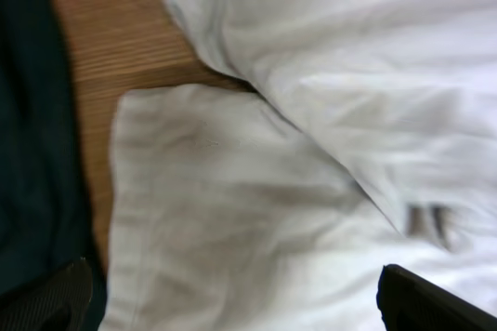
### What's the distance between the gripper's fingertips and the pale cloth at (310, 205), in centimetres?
13.3

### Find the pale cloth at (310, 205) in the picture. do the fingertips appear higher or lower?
lower

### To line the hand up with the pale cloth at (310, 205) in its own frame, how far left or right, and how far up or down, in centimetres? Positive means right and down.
[5.3, 4.7]

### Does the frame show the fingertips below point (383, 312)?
no

